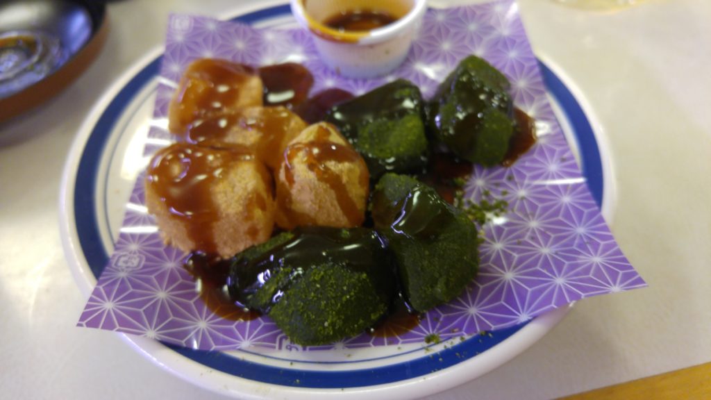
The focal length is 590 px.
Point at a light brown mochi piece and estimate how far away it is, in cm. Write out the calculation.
Position in the image: (210, 198)
Edge pixels: (146, 177), (273, 220)
Size in pixels = √((273 − 146)² + (220 − 177)²) = 134 px
Physical size ≈ 3.5 cm
Depth = focal length × physical size ÷ size in pixels = 590 × 3.5 ÷ 134 = 15.4 cm
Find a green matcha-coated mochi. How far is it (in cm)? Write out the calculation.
Position in the image: (317, 282)
Edge pixels: (228, 285), (394, 280)
Size in pixels = √((394 − 228)² + (285 − 280)²) = 166 px
Physical size ≈ 3.9 cm
Depth = focal length × physical size ÷ size in pixels = 590 × 3.9 ÷ 166 = 13.9 cm
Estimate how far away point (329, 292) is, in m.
0.136
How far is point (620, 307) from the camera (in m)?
0.153
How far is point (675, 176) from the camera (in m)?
0.179
